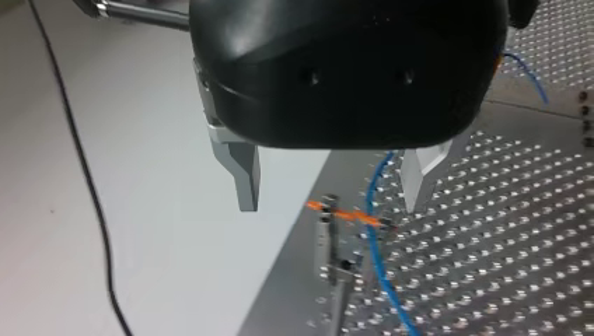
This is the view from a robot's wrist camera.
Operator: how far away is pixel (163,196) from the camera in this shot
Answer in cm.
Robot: Maybe 41.8 centimeters.
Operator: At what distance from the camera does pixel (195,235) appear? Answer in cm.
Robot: Its depth is about 38.3 centimeters.
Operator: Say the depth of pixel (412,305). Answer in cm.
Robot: The camera is 33.1 centimeters from pixel (412,305).
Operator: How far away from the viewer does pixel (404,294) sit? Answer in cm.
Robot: Depth: 33.6 centimeters.
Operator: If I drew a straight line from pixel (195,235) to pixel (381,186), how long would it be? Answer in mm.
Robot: That's roughly 183 millimeters.
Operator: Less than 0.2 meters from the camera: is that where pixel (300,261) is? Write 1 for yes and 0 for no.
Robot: 0
